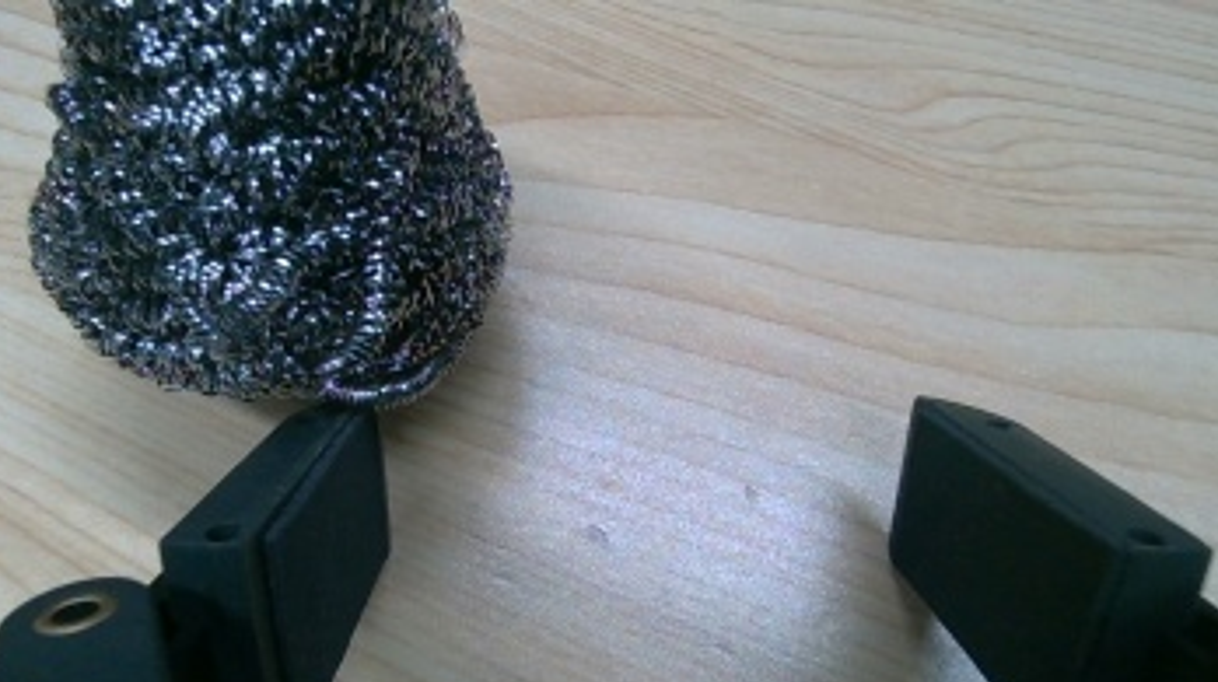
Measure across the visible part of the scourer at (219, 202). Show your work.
Real size ≈ 5.5 cm
Edge pixels: (36, 202), (509, 202)
Size in the image = 509 - 36 = 473 px
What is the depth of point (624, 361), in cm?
12.3
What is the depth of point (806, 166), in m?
0.144
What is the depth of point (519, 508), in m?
0.111
